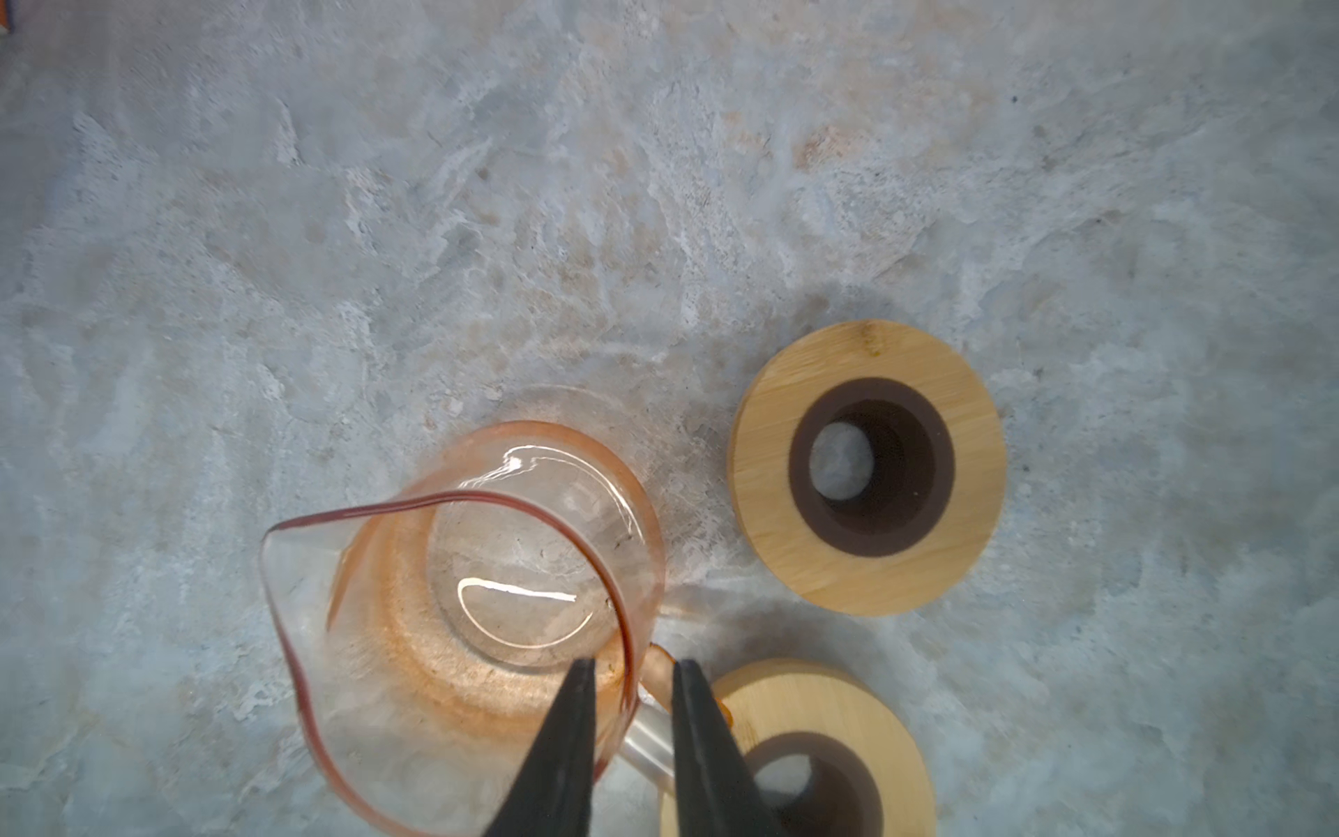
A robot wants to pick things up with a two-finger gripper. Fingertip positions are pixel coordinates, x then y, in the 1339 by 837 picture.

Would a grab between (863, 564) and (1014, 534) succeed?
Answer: No

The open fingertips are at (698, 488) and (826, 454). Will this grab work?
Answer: Yes

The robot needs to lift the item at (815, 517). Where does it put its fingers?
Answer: [[812, 282], [840, 472]]

